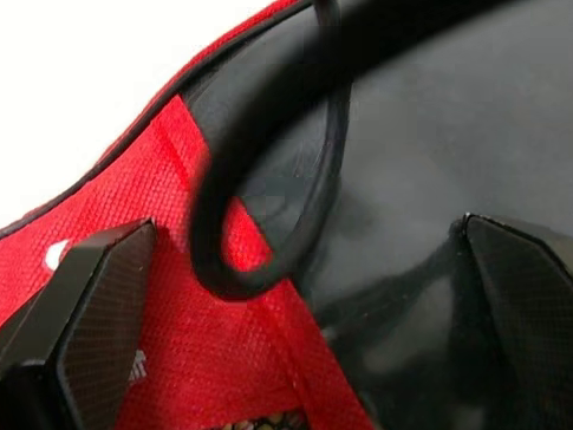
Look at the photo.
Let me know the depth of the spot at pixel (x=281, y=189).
~10.6 cm
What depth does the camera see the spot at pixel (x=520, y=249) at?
~8.2 cm
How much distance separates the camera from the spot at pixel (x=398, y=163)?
~11.2 cm
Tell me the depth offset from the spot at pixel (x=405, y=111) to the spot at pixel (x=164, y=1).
~2.9 cm
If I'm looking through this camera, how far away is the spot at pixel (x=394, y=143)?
~11.3 cm
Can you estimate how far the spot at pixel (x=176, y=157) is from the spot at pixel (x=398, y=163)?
~5.3 cm
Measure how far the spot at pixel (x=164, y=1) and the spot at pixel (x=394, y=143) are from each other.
~8.9 cm
